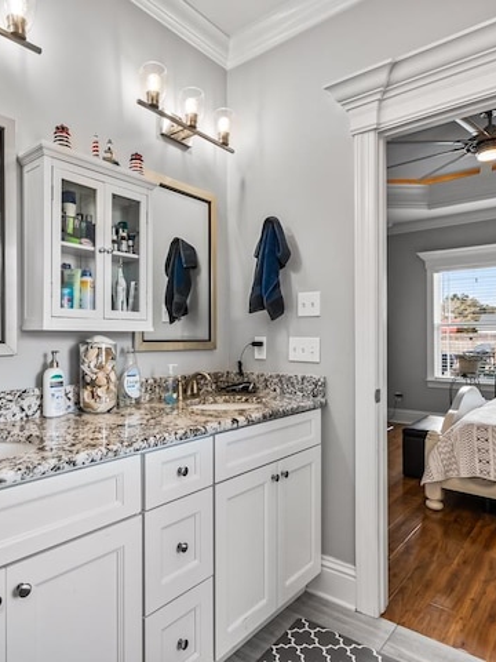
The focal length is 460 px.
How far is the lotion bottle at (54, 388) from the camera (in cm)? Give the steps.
Edges: (54, 350), (54, 417)
Physical size ≈ 24.2 cm
Size in pixels = 417 − 350 = 67 px
Depth = focal length × physical size / size in pixels = 460 × 24.2 / 67 = 166.1 cm
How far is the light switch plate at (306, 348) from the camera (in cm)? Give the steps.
Edges: (288, 350), (320, 350)
Physical size ≈ 15.3 cm
Size in pixels = 320 − 288 = 32 px
Depth = focal length × physical size / size in pixels = 460 × 15.3 / 32 = 219.9 cm
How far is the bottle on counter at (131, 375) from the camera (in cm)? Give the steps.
Edges: (130, 350), (129, 406)
Physical size ≈ 23.6 cm
Size in pixels = √((130 − 129)² + (406 − 350)²) = 56 px
Depth = focal length × physical size / size in pixels = 460 × 23.6 / 56 = 193.9 cm
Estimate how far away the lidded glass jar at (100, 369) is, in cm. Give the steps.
Edges: (98, 335), (97, 413)
Physical size ≈ 29.8 cm
Size in pixels = √((98 − 97)² + (413 − 335)²) = 78 px
Depth = focal length × physical size / size in pixels = 460 × 29.8 / 78 = 175.7 cm
